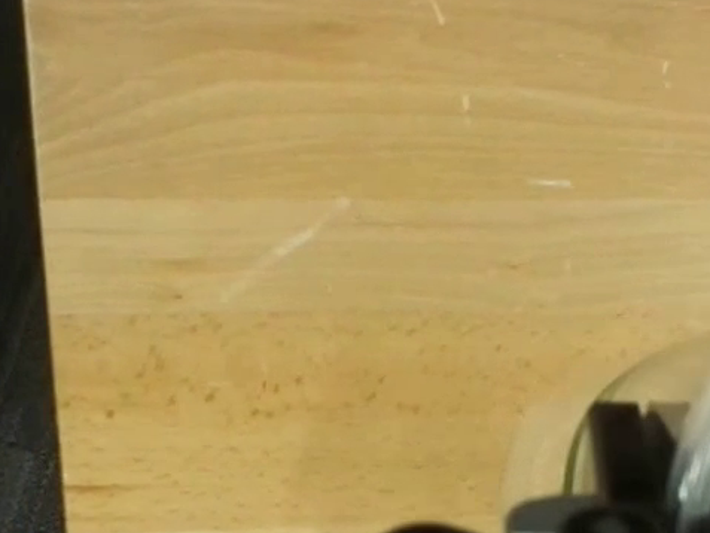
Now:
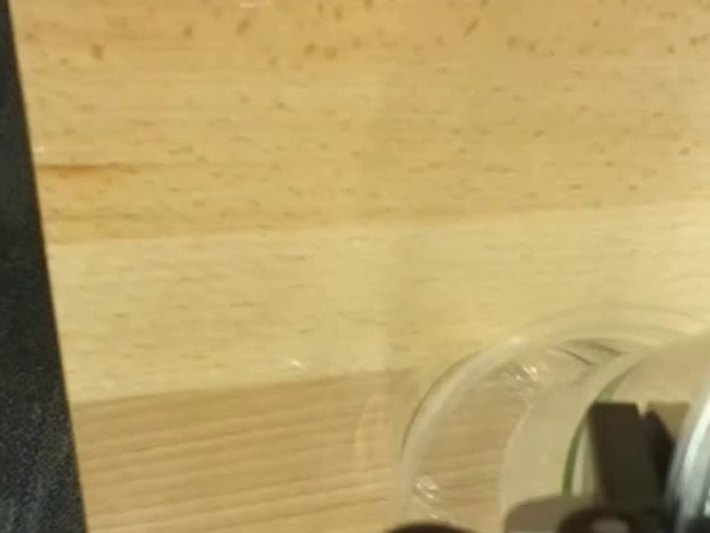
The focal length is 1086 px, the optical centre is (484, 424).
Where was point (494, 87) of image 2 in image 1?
[388, 437]
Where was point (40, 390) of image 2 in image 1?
hidden
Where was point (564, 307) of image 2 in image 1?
out of view
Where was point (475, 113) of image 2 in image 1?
[373, 455]
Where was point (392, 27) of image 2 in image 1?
[315, 398]
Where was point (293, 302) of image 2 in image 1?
out of view
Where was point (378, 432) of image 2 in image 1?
out of view
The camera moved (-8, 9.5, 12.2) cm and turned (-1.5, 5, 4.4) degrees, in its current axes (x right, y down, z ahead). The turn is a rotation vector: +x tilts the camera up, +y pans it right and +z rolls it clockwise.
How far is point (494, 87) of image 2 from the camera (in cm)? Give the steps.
Match in image 1: (388, 437)
Lens distortion: small
Without the rotation = (388, 437) rotated by (1.5, -5, -4.4) degrees = (292, 420)
Disparity in y = 420 - 87 = 333 px
Pixels from centre = 420 - 424 = -4 px
Depth = (focal length * move down - pixels from centre * move ahead) / disparity = (1086 * 9.5 - (-4) * 12.2) / 333 = (10317 - (-48.8)) / 333 = 10365.8 / 333 = 31.1 cm
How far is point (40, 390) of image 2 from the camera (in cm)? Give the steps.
Match in image 1: hidden, so can't triangulate
Depth: about 114.3 cm
